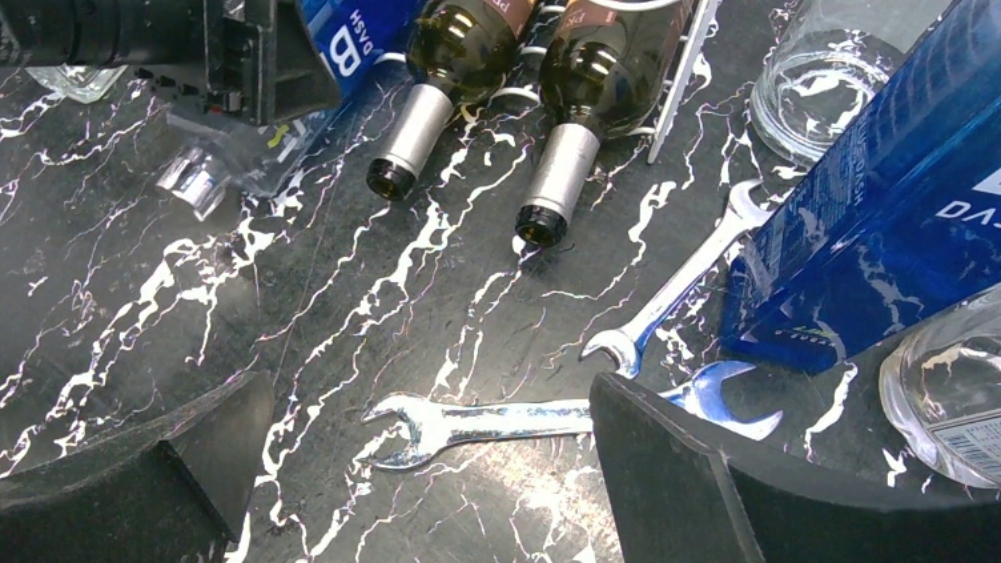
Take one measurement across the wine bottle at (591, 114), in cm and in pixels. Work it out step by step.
True size ≈ 5.8 cm
Edges: (541, 97), (633, 130)
Apparent size = sqrt((633 - 541)^2 + (130 - 97)^2) = 98 px
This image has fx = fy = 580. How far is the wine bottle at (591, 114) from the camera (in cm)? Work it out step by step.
Depth = focal length * true size / apparent size = 580 * 5.8 / 98 = 34.3 cm
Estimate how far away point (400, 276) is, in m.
0.363
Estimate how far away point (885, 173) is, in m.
0.197
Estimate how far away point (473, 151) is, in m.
0.395
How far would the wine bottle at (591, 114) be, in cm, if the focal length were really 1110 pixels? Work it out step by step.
Depth = focal length * true size / apparent size = 1110 * 5.8 / 98 = 65.7 cm
